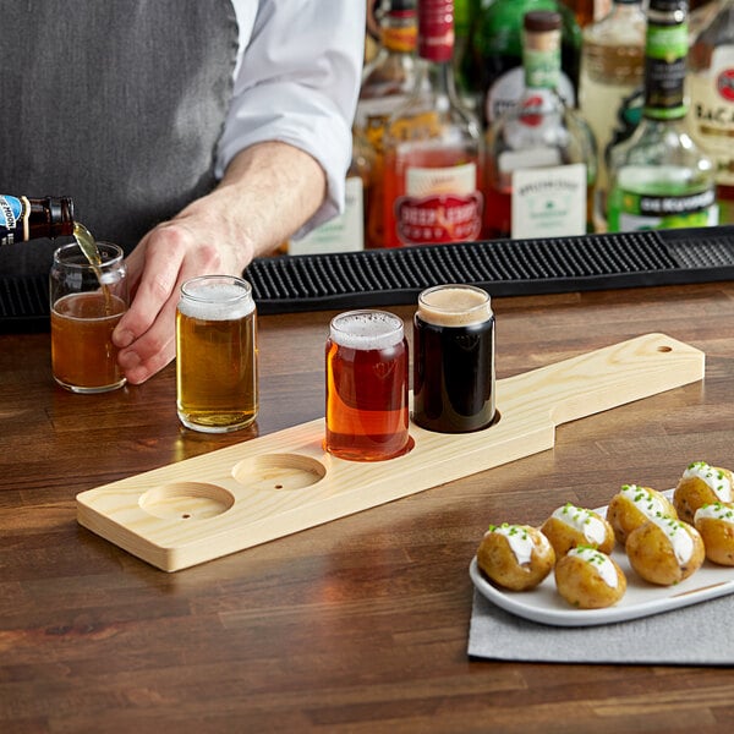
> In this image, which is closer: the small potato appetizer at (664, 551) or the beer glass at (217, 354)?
The small potato appetizer.
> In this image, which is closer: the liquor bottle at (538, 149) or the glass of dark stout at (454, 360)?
The glass of dark stout.
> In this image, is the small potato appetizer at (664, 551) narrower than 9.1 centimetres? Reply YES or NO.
YES.
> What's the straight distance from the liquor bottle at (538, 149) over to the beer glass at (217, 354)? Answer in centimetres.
64.5 centimetres.
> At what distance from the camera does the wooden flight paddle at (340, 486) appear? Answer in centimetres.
139.1 centimetres.
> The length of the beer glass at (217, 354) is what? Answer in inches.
4.0 inches.
